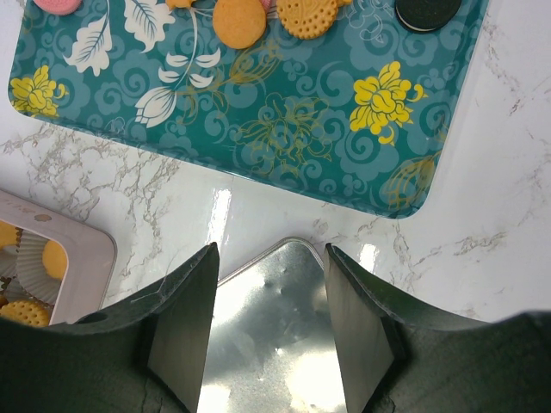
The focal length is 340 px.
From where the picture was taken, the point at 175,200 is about 0.298 m away.
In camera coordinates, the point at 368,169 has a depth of 0.267 m.
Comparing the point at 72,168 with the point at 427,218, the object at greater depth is the point at 72,168.
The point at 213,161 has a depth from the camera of 0.287 m.
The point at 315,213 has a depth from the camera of 0.278 m.
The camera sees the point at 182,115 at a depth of 0.291 m.
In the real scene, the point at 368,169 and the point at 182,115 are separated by 0.165 m, point to point.
